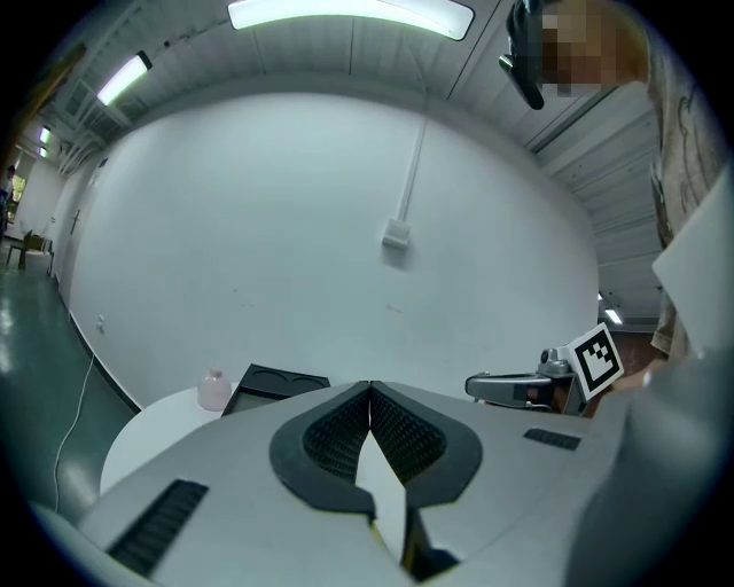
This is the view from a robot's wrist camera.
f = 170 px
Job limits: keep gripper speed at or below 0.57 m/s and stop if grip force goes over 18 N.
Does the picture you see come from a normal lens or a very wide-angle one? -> A very wide-angle, fisheye lens
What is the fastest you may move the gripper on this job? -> You may move it at up to 0.57 m/s.
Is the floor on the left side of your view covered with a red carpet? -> No, the floor there is green and looks smooth and shiny.
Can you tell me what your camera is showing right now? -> A gripper with dark textured fingers is in front of a round white table holding a black tray and a small pinkish bottle, with a plain white wall behind and a person and a second device with a square black-and-white marker on the right.
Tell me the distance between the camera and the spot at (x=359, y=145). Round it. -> approximately 25 inches
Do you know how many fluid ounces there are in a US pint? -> 16 US fluid ounces
